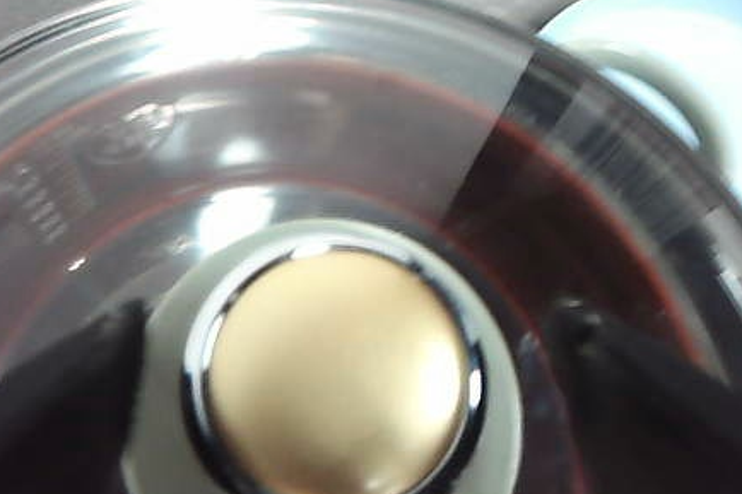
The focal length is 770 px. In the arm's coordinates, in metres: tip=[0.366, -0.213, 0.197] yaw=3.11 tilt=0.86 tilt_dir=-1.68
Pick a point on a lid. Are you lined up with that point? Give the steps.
Lid: at (187, 146)
Spot straight below the gripper: (349, 322)
Offset right in the picture ≈ -0.041 m
Offset up in the picture ≈ 0.071 m
Picture right, in the arm's axes = (cos(yaw), sin(yaw)) = (cos(3.11), sin(3.11)) = (-1.000, 0.032)
Picture up, in the arm's axes = (-sin(yaw), cos(yaw)) = (-0.032, -1.000)
Move = offset right * picture right + offset up * picture up = -0.041 * (-1.000, 0.032) + 0.071 * (-0.032, -1.000) = (0.039, -0.072) m
Target = tip + move = (0.366, -0.213) + (0.039, -0.072) = (0.405, -0.285) m
Distance to move = sqrt(0.039^2 + (-0.072)^2) = 0.082 m
Lined up (within 0.02 m)? 0.082 >= 0.02, so no
